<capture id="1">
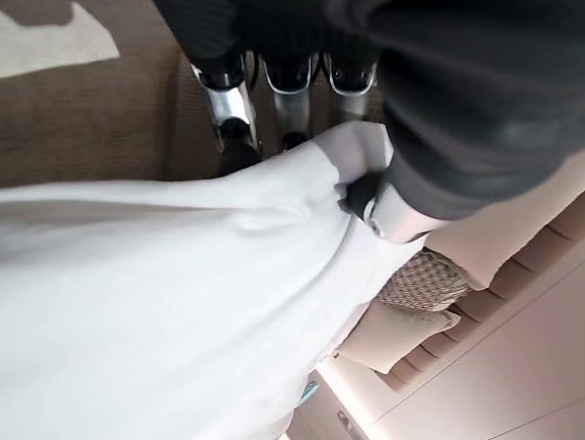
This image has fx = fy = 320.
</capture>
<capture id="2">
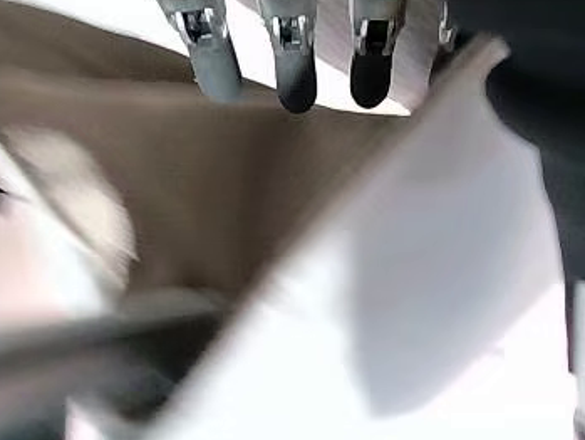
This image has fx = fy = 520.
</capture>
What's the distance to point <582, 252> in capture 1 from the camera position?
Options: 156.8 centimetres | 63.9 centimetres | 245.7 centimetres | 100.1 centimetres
100.1 centimetres

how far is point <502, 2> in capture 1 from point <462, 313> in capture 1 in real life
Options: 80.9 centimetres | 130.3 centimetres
130.3 centimetres

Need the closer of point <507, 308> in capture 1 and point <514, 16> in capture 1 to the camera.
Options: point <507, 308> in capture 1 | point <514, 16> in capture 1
point <514, 16> in capture 1

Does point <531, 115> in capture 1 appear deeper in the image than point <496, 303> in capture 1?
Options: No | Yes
No

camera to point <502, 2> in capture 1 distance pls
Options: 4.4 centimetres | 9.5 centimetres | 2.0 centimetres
9.5 centimetres

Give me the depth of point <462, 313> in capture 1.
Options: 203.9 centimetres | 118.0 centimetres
118.0 centimetres

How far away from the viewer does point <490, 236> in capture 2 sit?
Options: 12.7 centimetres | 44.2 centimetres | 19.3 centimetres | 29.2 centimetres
19.3 centimetres

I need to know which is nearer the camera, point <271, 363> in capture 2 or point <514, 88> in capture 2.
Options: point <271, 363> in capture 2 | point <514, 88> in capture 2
point <514, 88> in capture 2

